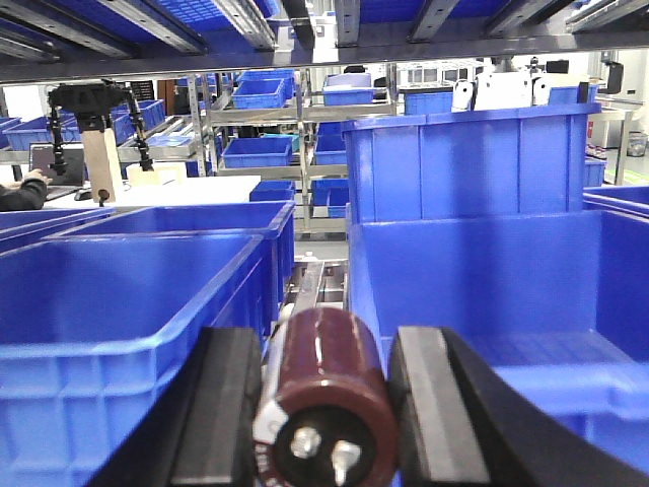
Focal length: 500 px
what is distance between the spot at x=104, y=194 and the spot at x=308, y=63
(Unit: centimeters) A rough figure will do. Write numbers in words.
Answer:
One hundred twenty centimetres
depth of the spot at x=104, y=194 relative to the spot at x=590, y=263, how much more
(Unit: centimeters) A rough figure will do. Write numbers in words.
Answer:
One hundred twenty-two centimetres
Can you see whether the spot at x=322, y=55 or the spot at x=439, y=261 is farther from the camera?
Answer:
The spot at x=322, y=55
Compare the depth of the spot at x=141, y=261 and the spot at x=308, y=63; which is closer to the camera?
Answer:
The spot at x=141, y=261
